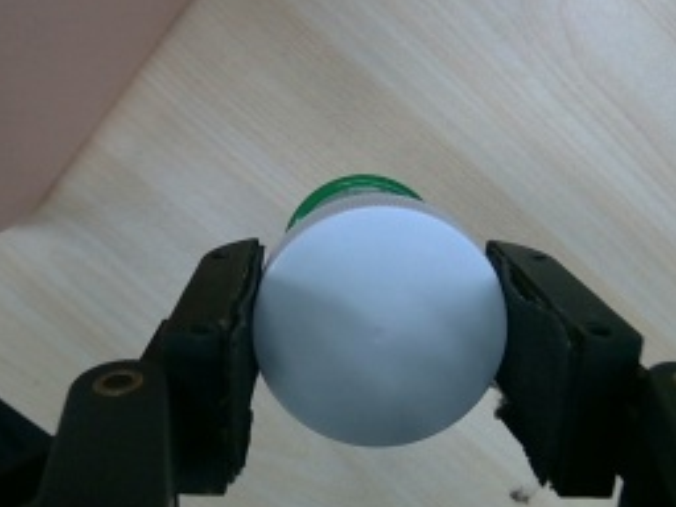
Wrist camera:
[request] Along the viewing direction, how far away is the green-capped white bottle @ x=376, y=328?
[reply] 8.6 cm
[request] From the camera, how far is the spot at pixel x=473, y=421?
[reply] 22.8 cm
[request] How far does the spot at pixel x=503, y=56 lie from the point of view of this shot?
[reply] 19.9 cm
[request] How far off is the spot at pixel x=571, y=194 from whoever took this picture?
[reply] 21.0 cm
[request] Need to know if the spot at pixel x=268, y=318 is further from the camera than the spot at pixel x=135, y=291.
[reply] no
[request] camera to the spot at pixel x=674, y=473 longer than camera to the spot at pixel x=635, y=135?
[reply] no
